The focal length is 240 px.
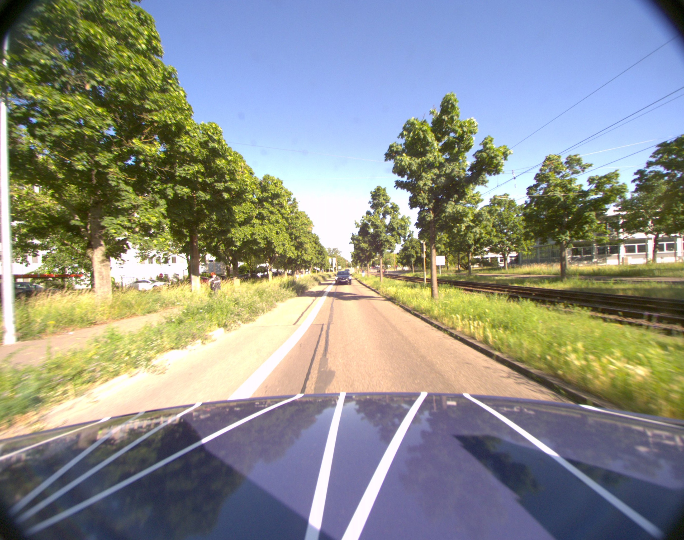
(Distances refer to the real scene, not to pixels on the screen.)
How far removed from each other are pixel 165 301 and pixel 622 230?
54.9 m

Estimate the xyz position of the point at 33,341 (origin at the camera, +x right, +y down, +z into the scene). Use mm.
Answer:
(-7607, 1702, 5906)

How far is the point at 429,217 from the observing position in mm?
9499

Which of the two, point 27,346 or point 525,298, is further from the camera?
point 525,298

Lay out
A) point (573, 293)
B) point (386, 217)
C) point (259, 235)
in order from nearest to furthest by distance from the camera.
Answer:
point (573, 293), point (259, 235), point (386, 217)

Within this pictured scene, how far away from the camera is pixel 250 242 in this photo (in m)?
18.9

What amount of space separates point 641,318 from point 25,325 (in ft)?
56.5

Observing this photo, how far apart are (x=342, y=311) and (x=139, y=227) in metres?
7.94

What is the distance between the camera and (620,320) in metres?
7.61

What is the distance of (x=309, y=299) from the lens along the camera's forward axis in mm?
14166

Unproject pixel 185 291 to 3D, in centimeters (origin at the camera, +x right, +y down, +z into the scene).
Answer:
(-984, 115, 1494)

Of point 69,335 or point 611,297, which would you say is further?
point 611,297

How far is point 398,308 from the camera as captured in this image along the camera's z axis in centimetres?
982

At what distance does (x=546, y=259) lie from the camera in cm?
4395

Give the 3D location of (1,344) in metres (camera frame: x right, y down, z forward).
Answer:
(-7.48, 1.56, 5.25)

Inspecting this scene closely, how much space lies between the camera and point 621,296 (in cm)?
1129

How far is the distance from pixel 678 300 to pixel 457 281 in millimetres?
17414

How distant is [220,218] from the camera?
37.3ft

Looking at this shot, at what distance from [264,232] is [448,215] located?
536 inches

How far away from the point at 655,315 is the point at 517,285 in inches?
418

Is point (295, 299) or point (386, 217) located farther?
point (386, 217)

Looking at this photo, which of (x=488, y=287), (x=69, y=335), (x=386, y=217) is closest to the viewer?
(x=69, y=335)

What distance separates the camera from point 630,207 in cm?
3494
